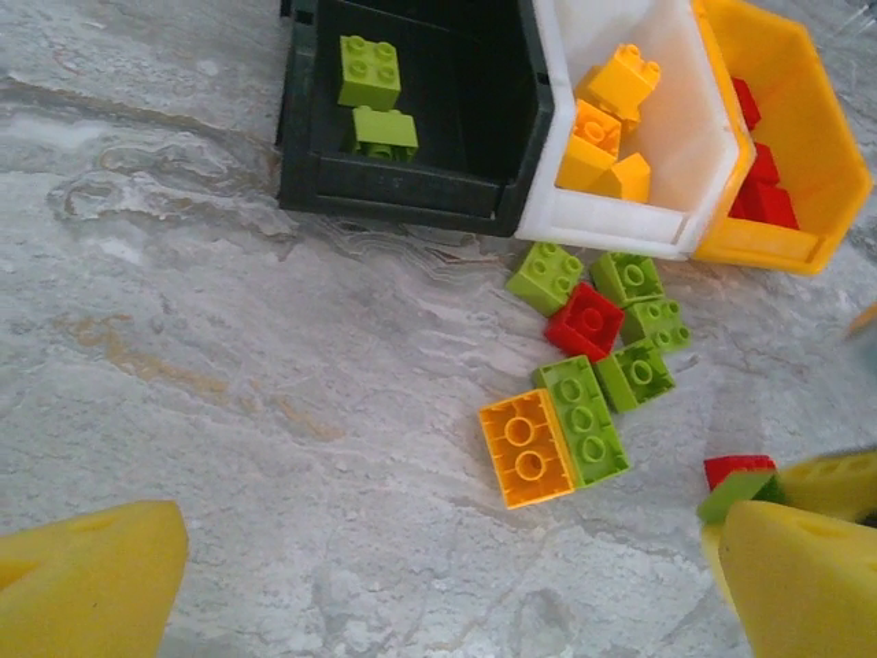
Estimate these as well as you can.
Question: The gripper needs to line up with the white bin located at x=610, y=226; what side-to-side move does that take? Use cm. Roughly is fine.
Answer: Roughly 9 centimeters right for the white bin located at x=610, y=226.

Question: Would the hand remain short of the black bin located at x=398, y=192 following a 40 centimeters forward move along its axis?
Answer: no

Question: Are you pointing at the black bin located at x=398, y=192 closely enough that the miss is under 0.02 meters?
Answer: no

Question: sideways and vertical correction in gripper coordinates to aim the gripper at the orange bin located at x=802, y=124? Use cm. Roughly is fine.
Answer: The in-plane displacement from the gripper axis to the orange bin located at x=802, y=124 amounts to 25 centimeters right and 4 centimeters up.

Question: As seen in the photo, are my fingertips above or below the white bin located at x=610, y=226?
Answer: The fingertips appear below the white bin located at x=610, y=226 in the photo.

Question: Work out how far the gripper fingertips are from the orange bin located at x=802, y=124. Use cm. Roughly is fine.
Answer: My estimate: 43 centimeters.

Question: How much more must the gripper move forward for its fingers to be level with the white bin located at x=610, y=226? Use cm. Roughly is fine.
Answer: Still 23 centimeters.

